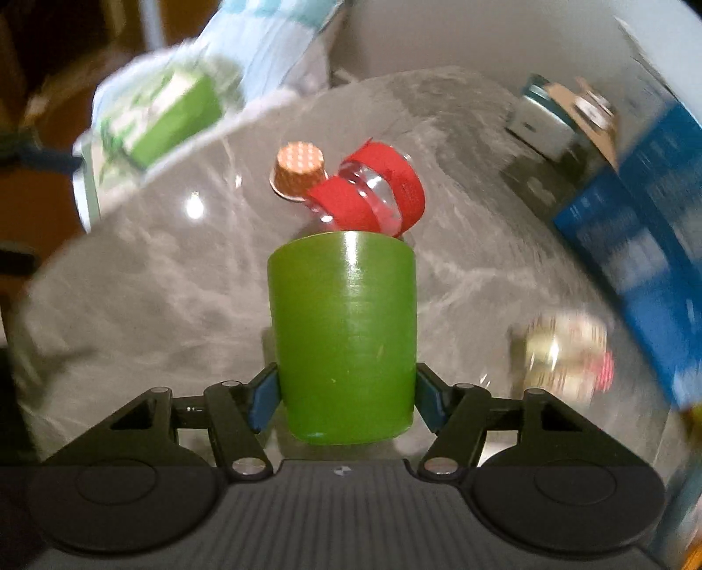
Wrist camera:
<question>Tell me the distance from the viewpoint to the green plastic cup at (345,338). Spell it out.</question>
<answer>four inches</answer>
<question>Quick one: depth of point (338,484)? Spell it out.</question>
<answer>two inches</answer>
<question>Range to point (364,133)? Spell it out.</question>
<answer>twelve inches</answer>
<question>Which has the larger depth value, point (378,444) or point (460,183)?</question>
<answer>point (460,183)</answer>
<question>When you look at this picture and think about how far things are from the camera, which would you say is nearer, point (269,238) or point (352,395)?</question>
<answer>point (352,395)</answer>
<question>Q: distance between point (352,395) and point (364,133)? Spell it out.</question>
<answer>eleven inches</answer>
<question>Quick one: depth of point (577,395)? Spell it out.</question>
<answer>seven inches</answer>
